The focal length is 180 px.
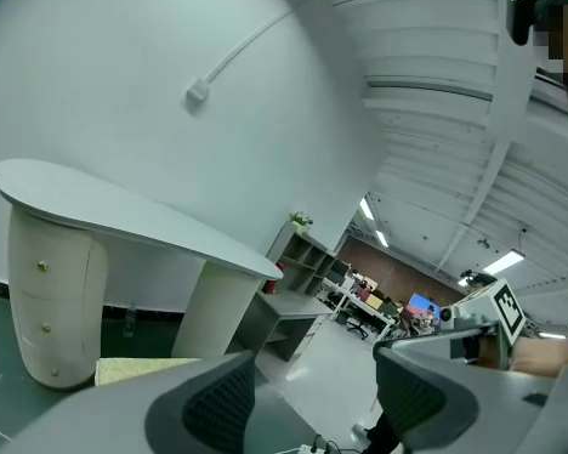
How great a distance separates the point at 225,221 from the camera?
3.674 feet

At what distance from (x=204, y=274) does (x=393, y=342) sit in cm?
78.2

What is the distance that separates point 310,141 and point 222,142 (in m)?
0.620

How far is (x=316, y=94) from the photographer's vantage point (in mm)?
1161

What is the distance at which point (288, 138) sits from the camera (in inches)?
46.49

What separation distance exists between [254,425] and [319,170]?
174.3 cm

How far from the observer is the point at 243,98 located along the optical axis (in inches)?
36.81

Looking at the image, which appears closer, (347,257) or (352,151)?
(352,151)

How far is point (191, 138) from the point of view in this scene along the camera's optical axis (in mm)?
869

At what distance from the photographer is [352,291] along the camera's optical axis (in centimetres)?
323.8

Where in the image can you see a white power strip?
(317, 447)

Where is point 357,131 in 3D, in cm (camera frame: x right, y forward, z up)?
(63.6, 153.8, 89.4)

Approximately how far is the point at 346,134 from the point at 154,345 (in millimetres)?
2004

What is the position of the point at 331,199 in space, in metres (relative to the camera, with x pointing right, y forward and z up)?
(0.433, 1.656, 0.259)

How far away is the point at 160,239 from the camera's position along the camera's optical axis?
1.484 feet

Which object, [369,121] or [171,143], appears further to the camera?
[369,121]

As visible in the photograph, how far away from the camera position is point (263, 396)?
2.808 feet
